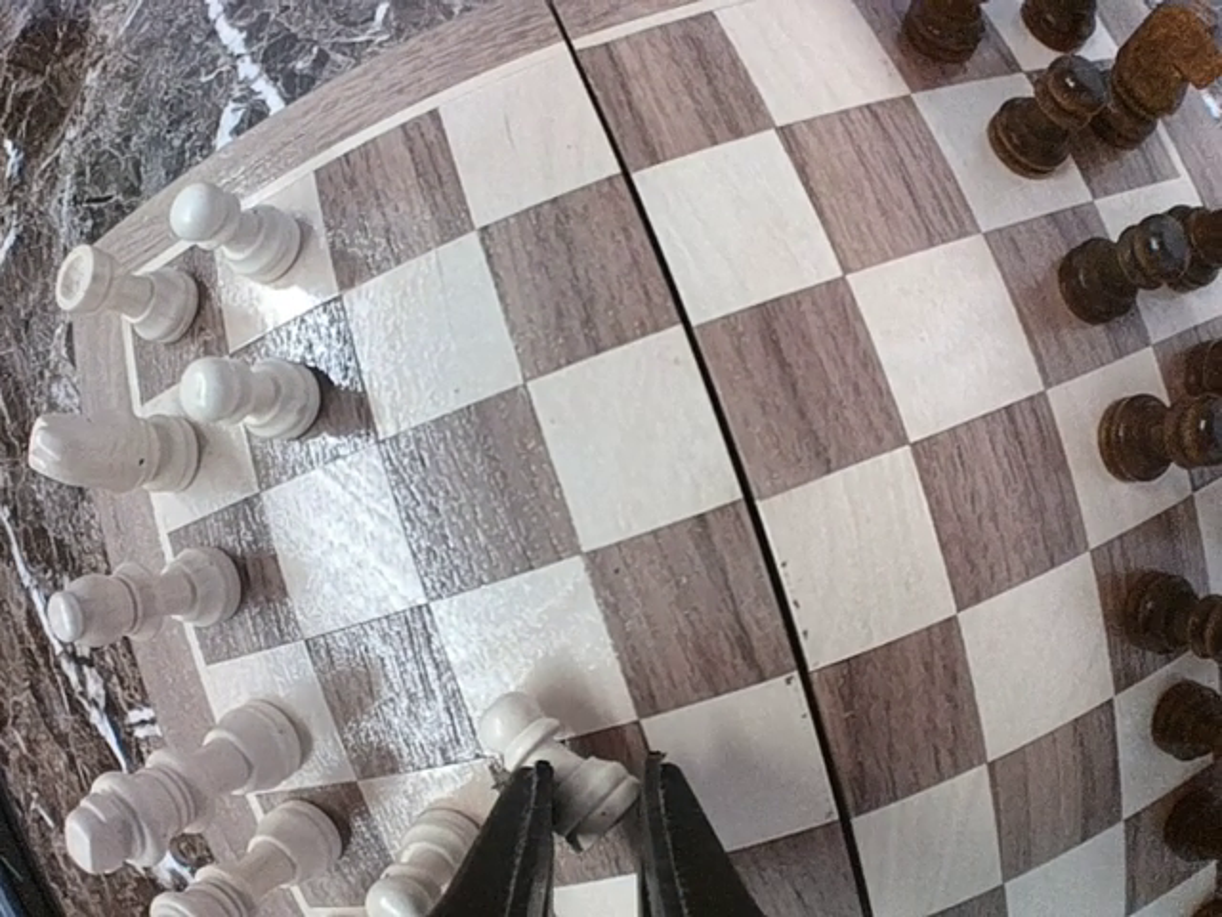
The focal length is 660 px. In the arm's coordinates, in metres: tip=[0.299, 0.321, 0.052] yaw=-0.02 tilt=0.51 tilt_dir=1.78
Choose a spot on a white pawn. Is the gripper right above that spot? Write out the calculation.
White pawn: pixel (596, 791)
Spot straight below the gripper: (595, 792)
Offset right in the image ≈ 0.001 m
Offset up in the image ≈ 0.002 m
Image right, in the arm's axes = (cos(yaw), sin(yaw)) = (cos(-0.02), sin(-0.02)) = (1.000, -0.020)
Image up, in the arm's axes = (-sin(yaw), cos(yaw)) = (0.020, 1.000)
Move = offset right × image right + offset up × image up = 0.001 × (1.000, -0.020) + 0.002 × (0.020, 1.000) = (0.001, 0.002) m
Goal = tip + move = (0.299, 0.321) + (0.001, 0.002) = (0.300, 0.323) m
Distance to move = √(0.001² + 0.002²) = 0.002 m
Lined up (within 0.02 m)? 0.002 < 0.02, so yes
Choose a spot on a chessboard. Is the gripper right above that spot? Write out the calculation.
Chessboard: pixel (701, 449)
Spot straight below the gripper: (595, 792)
Offset right in the image ≈ 0.017 m
Offset up in the image ≈ 0.053 m
Image right, in the arm's axes = (cos(yaw), sin(yaw)) = (cos(-0.02), sin(-0.02)) = (1.000, -0.020)
Image up, in the arm's axes = (-sin(yaw), cos(yaw)) = (0.020, 1.000)
Move = offset right × image right + offset up × image up = 0.017 × (1.000, -0.020) + 0.053 × (0.020, 1.000) = (0.018, 0.053) m
Goal = tip + move = (0.299, 0.321) + (0.018, 0.053) = (0.317, 0.374) m
Distance to move = √(0.018² + 0.053²) = 0.056 m
Lined up (within 0.02 m)? 0.056 ≥ 0.02, so no
